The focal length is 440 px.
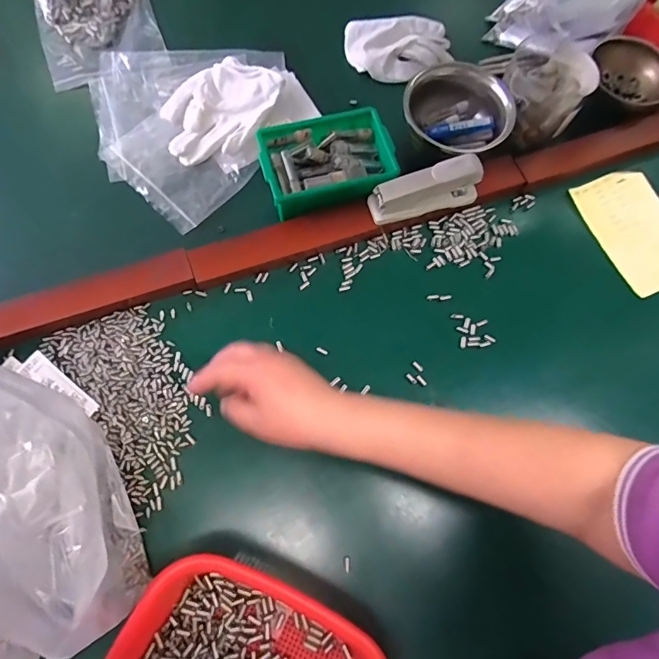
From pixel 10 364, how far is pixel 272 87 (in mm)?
435

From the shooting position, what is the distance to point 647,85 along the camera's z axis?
608 millimetres

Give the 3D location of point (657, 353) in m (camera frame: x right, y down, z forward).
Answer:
(0.363, 0.026, 0.490)

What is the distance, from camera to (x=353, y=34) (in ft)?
1.987

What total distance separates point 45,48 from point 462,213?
0.577m

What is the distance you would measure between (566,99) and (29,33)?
2.257 ft

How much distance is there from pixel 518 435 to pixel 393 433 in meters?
0.088

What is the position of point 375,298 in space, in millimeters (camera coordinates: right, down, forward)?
(52, -34, 496)

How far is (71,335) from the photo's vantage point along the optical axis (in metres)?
0.457

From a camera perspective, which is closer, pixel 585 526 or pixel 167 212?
pixel 585 526

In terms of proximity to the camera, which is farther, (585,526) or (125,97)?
(125,97)

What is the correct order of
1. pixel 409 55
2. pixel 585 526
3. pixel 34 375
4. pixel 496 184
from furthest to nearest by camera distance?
pixel 409 55
pixel 496 184
pixel 34 375
pixel 585 526

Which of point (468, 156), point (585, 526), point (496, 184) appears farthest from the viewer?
point (496, 184)

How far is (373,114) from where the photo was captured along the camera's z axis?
51.6cm

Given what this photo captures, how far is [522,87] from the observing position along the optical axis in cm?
52.0

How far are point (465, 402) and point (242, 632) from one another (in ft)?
0.992

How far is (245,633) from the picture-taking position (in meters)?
0.377

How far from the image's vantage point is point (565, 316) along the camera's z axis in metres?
0.499

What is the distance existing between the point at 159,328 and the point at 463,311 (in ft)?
1.098

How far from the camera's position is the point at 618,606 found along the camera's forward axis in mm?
423

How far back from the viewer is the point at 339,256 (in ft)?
1.672

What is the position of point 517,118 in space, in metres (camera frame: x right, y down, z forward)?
(0.228, -0.256, 0.537)

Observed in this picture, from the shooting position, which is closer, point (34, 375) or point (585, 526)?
point (585, 526)
